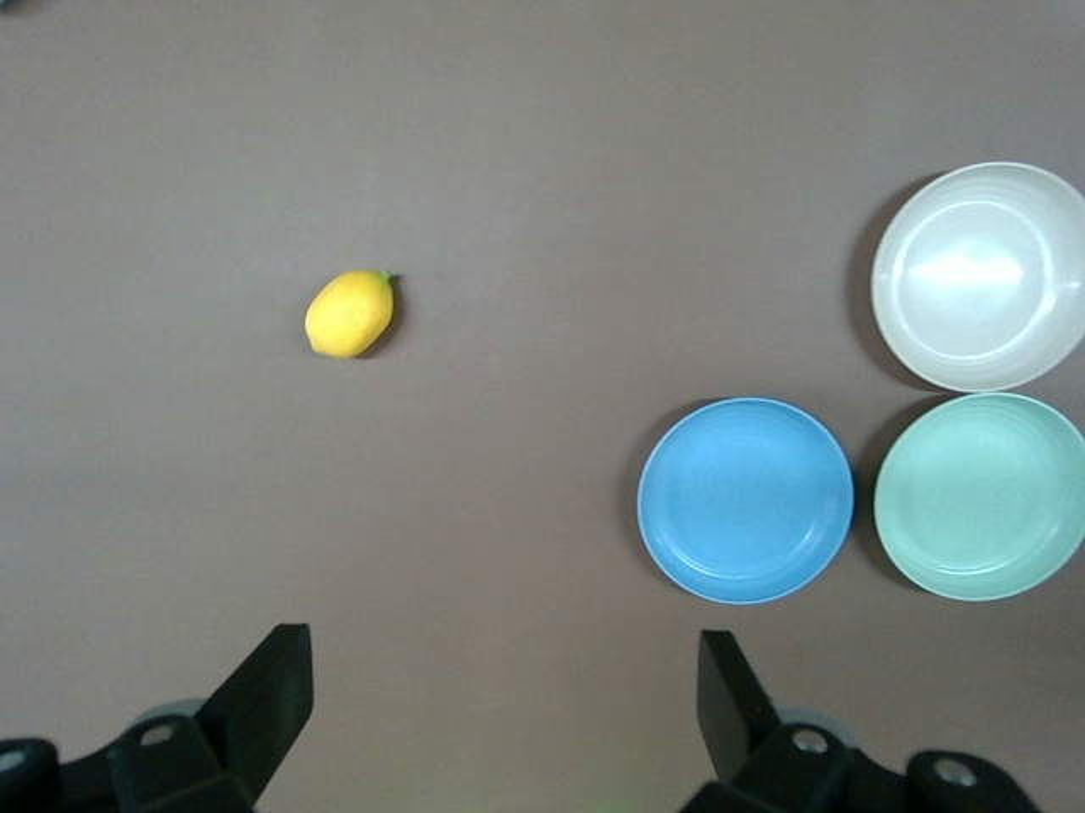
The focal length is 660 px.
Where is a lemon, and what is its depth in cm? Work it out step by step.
Position in the image: (348, 314)
Edge pixels: (349, 271), (349, 356)
Apparent size = 356 - 271 = 85 px
Physical size ~ 7.4 cm
Distance = focal length * physical size / apparent size = 660 * 7.4 / 85 = 57.5 cm
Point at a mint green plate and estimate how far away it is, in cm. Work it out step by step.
Position in the image: (980, 481)
Edge pixels: (979, 395), (979, 600)
Apparent size = 600 - 395 = 205 px
Physical size ~ 19.3 cm
Distance = focal length * physical size / apparent size = 660 * 19.3 / 205 = 62.1 cm
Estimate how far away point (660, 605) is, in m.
0.649
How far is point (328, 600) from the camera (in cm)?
66.3
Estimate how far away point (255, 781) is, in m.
0.118
